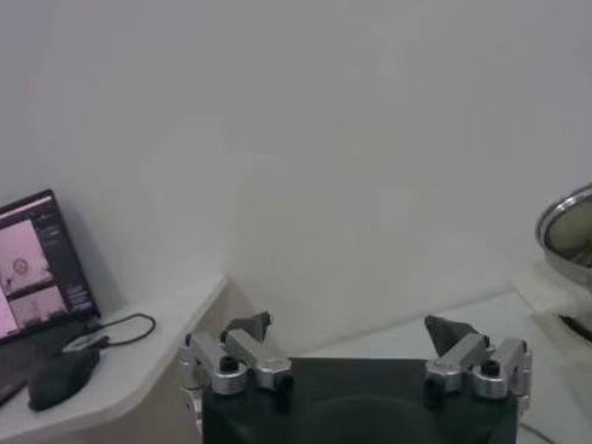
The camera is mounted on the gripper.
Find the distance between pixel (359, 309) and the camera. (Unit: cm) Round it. The depth is 75 cm.
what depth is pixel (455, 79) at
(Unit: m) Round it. Its depth is about 0.62 m.
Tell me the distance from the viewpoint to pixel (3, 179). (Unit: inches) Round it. 31 in from the camera.
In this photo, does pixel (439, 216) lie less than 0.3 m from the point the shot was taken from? no
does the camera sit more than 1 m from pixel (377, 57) no
